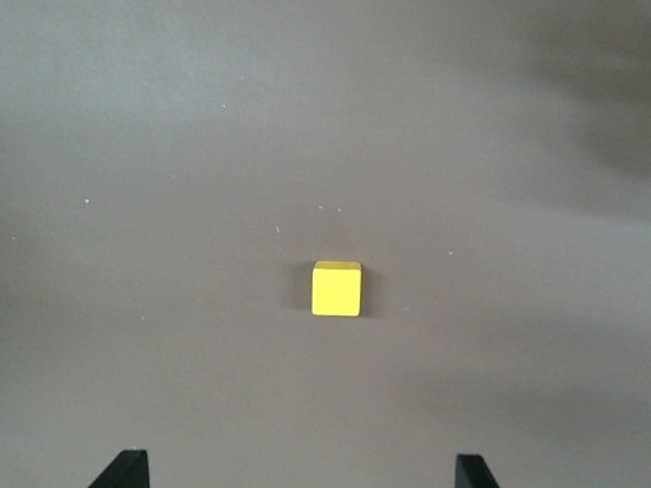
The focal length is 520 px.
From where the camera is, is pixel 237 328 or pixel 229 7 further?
pixel 237 328

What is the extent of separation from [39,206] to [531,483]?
666 millimetres

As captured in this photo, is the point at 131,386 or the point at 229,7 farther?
the point at 131,386

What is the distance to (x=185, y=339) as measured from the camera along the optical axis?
61.7 cm

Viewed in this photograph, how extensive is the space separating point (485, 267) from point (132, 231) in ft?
1.316

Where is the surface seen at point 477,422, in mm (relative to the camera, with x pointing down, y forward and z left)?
(212, 599, -181)

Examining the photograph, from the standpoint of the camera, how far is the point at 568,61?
1.762 feet

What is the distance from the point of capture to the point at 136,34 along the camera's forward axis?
57.2 cm

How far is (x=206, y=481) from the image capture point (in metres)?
0.641

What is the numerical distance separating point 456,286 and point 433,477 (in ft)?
0.789

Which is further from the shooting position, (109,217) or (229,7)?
(109,217)

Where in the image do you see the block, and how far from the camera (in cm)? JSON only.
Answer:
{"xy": [336, 290], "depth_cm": 54.1}

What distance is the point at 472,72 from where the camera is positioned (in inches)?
21.54

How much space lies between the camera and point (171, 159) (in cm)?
58.8

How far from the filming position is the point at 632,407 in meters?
0.581

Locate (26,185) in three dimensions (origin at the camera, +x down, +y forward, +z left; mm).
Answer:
(-66, 606, 341)

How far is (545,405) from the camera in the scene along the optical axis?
589mm

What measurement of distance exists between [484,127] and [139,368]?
48.4 centimetres
